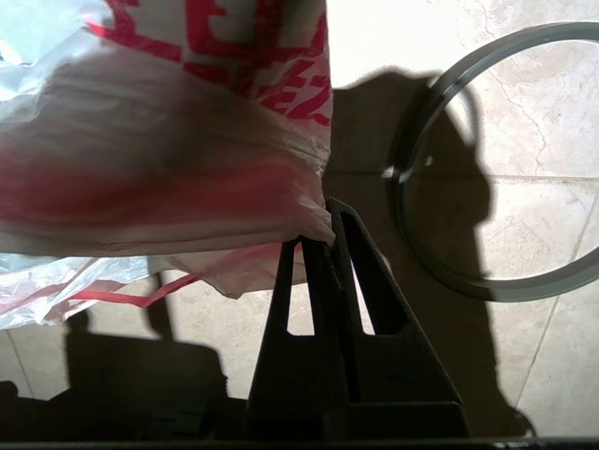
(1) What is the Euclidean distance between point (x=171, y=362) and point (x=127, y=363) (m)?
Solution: I'd say 0.053 metres.
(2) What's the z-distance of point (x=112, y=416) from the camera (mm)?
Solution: Its depth is about 513 millimetres.
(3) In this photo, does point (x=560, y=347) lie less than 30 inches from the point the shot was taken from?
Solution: yes
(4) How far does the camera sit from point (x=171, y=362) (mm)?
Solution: Somewhere near 473 millimetres.
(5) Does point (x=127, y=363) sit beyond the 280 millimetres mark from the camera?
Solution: yes
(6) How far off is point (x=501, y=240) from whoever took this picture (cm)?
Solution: Approximately 40.1 centimetres.
